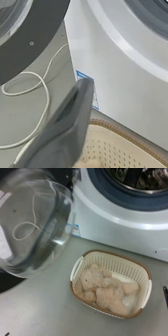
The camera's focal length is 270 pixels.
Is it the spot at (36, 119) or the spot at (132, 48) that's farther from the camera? The spot at (36, 119)
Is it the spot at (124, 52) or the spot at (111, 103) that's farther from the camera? The spot at (111, 103)
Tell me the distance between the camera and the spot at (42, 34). 53.6 cm
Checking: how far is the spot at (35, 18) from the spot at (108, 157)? 31.5 cm
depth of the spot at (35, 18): 51.5 cm
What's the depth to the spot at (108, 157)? 58.0 cm
